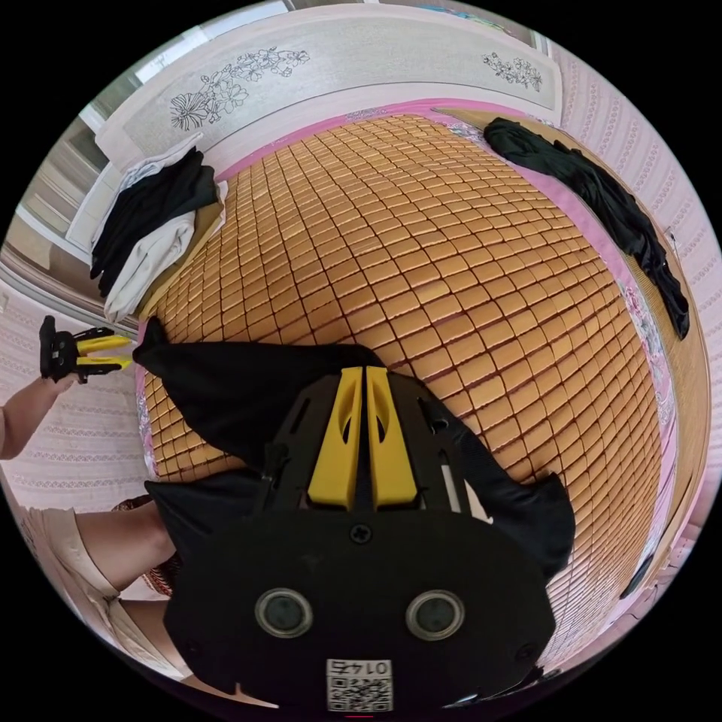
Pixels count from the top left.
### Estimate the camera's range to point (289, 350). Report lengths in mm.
245 millimetres

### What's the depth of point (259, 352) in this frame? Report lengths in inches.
9.8 inches

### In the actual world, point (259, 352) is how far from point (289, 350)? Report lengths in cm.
4.4 centimetres

